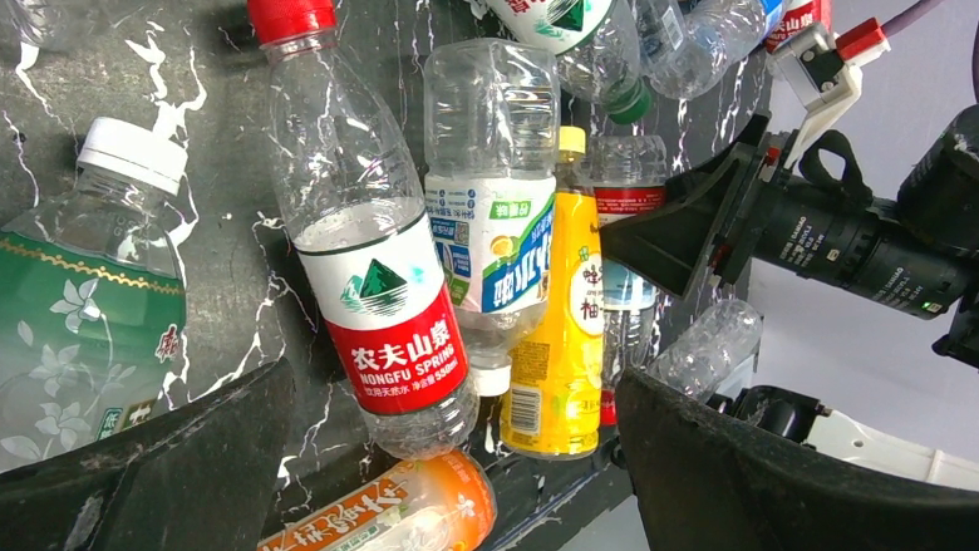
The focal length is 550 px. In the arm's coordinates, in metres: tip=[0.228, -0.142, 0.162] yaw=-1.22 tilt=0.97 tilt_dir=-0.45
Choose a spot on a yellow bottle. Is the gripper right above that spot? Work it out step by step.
Yellow bottle: pixel (551, 408)
Where the gripper would land: (227, 287)
Gap right in the image ≈ 0.169 m
Gap up in the image ≈ -0.098 m
Image right, in the arm's axes = (cos(yaw), sin(yaw)) = (cos(-1.22), sin(-1.22)) = (0.344, -0.939)
Image up, in the arm's axes = (-sin(yaw), cos(yaw)) = (0.939, 0.344)
Move = gap right * image right + gap up * image up = 0.169 * (0.344, -0.939) + (-0.098) * (0.939, 0.344) = (-0.034, -0.192) m
Goal = tip + move = (0.228, -0.142) + (-0.034, -0.192) = (0.194, -0.334) m
Distance to move = sqrt((-0.034)^2 + (-0.192)^2) = 0.195 m
Lined up (within 0.02 m)? 0.195 >= 0.02, so no
